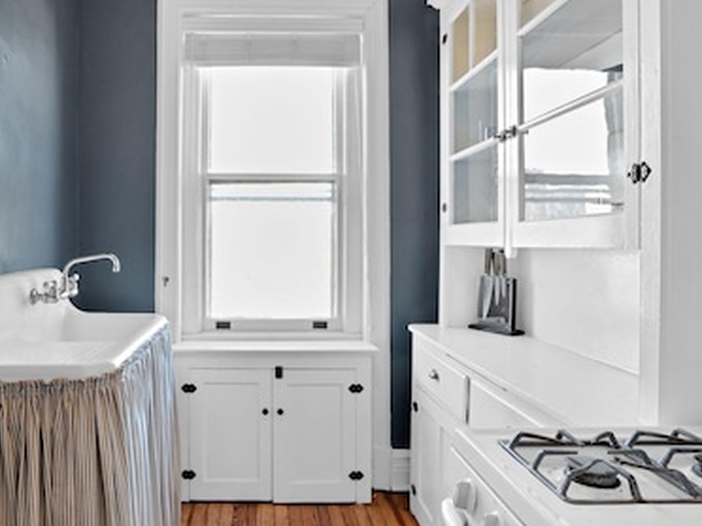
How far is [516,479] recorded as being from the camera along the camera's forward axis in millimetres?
963

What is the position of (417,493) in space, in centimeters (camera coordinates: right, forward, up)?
(26, 262, -96)

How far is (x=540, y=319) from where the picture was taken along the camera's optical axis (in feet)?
8.22

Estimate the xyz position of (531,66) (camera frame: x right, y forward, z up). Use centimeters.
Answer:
(56, 202, 62)

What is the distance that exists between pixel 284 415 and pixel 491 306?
1.02m

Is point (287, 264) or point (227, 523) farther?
point (287, 264)

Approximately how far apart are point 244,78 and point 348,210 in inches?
32.9

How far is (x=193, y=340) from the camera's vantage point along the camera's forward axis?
2894 mm

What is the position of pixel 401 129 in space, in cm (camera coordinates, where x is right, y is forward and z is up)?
(23, 299, 65)

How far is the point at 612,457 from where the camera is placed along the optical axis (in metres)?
1.07

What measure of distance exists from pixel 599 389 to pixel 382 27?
2.01 meters

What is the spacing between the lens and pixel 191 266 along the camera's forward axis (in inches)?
115

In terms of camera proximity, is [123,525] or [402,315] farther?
[402,315]

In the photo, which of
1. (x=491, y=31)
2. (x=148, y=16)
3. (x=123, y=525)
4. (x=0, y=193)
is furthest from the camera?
(x=148, y=16)

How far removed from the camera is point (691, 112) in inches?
53.4

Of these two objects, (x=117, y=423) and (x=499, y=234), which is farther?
(x=499, y=234)

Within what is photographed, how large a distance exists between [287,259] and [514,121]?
134 cm

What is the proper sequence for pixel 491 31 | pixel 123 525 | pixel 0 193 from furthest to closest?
pixel 491 31 → pixel 0 193 → pixel 123 525

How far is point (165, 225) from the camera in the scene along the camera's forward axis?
2.85 metres

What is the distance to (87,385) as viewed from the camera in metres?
1.39

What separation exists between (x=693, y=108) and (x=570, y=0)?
0.58 meters

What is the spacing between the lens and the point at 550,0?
6.16 ft

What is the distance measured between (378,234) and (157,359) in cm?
133
